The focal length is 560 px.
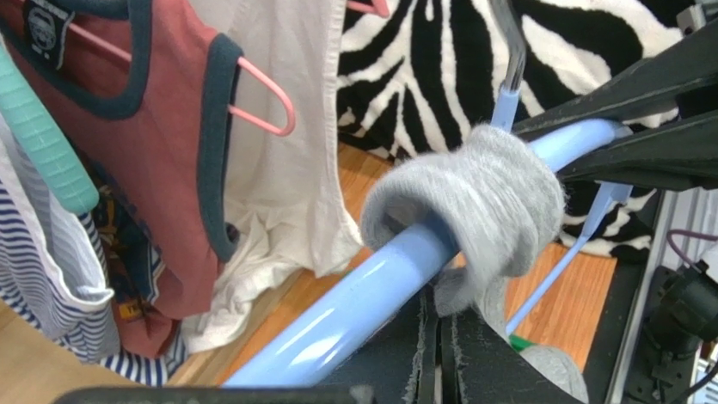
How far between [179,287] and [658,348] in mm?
532

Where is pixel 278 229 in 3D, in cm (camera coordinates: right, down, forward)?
(-8.9, 3.1, 65.2)

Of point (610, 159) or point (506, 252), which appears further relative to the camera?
point (610, 159)

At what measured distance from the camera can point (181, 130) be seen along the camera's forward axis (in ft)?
1.232

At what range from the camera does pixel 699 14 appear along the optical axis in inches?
8.21

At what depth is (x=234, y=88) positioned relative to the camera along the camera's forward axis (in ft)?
1.093

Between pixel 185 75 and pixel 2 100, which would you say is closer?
pixel 2 100

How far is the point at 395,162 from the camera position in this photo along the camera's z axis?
0.782 m

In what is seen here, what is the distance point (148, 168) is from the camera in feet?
1.409

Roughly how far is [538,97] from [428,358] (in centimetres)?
61.2

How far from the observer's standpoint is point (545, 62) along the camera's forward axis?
2.088 ft

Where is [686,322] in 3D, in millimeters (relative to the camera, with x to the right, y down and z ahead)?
(349, 129, 546)

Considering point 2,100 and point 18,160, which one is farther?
point 18,160

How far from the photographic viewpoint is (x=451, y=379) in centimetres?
8.0

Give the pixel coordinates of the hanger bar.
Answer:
(336, 316)

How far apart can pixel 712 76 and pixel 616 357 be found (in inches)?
21.83

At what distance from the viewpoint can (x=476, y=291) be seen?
0.109m

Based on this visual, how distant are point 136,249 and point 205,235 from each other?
0.419 feet
